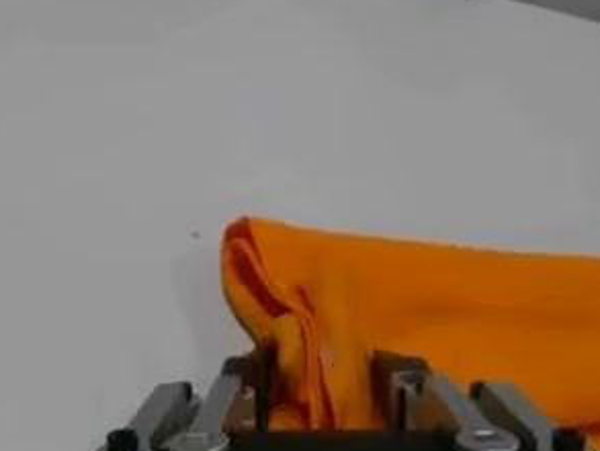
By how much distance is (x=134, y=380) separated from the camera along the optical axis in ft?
0.719

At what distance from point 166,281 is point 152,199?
0.152ft

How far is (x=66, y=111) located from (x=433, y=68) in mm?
271

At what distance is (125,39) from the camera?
382 mm

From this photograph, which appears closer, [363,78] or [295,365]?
[295,365]

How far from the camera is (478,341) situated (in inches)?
10.67

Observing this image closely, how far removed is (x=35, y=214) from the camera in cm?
26.0

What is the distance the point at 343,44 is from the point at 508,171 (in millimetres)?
150

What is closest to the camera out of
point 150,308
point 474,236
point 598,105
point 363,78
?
point 150,308

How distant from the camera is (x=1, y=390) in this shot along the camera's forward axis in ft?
0.666

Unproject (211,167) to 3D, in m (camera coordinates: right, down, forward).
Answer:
(-0.042, -0.028, 0.316)

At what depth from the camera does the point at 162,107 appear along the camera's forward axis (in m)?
0.341

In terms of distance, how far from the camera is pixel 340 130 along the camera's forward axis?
0.377 meters

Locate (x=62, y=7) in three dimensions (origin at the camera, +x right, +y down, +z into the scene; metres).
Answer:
(-0.140, -0.128, 0.388)

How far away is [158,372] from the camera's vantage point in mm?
225

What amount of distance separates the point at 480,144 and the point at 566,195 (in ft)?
0.193

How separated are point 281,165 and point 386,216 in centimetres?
5.7

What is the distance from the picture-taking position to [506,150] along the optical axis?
1.377ft

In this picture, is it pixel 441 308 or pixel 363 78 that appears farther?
pixel 363 78

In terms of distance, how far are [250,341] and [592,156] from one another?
1.006ft

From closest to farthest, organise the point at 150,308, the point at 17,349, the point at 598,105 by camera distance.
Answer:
the point at 17,349 < the point at 150,308 < the point at 598,105

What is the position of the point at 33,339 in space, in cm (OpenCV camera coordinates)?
(-8.7, 3.7, 21.9)

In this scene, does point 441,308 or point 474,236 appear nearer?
point 441,308
